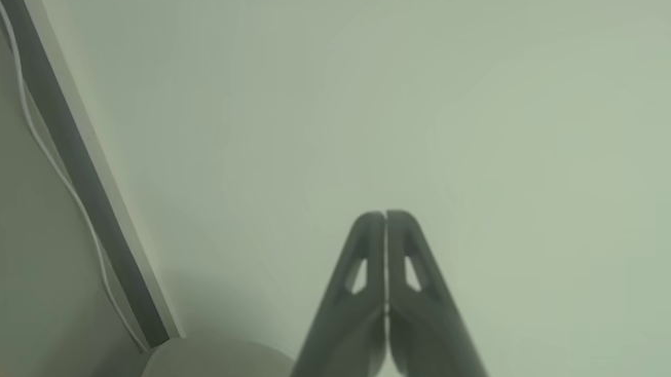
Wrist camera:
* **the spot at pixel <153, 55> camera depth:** 65 centimeters.
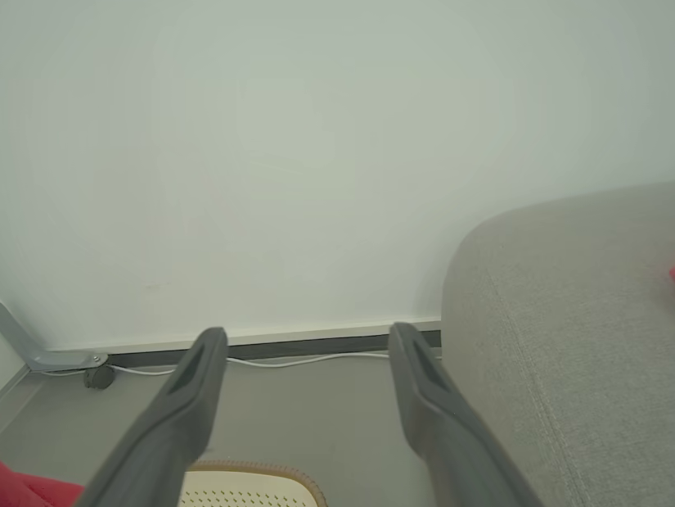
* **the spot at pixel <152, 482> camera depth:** 6 centimeters.
